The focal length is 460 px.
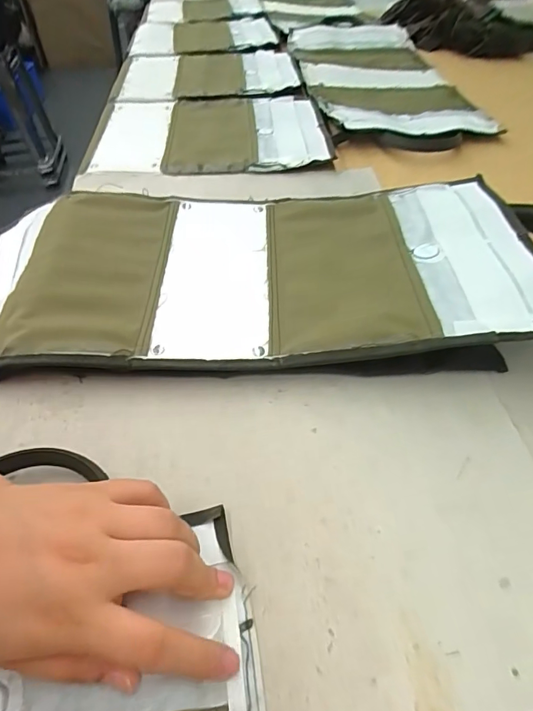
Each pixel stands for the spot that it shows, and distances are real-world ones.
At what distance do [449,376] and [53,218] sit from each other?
1.266 ft

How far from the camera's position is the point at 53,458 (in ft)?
0.921

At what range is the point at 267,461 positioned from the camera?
0.298 metres

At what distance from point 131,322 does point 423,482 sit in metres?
0.237

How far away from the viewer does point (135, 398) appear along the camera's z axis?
333mm

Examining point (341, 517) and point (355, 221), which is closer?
point (341, 517)

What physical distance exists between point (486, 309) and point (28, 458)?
12.55 inches

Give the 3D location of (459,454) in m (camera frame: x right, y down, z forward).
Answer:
(0.128, 0.065, 0.306)

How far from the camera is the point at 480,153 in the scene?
0.615 meters

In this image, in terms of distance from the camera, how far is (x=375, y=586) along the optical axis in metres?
0.249

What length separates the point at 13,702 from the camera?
0.680ft

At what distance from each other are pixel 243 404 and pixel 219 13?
1174 mm

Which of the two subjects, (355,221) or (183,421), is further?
(355,221)

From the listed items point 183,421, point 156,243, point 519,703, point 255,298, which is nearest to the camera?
point 519,703

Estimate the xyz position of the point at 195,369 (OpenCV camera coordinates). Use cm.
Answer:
(-5.1, 1.0, 33.1)

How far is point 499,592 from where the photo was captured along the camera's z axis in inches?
9.72

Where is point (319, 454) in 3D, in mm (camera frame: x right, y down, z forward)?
(35, 65, 305)

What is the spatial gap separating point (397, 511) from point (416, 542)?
0.066 feet

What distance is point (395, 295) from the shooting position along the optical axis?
35.6 cm

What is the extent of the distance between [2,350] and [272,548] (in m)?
0.233

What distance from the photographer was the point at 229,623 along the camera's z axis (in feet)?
0.772

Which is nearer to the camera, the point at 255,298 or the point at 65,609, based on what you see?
the point at 65,609

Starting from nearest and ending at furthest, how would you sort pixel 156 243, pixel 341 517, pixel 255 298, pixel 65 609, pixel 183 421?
pixel 65 609, pixel 341 517, pixel 183 421, pixel 255 298, pixel 156 243
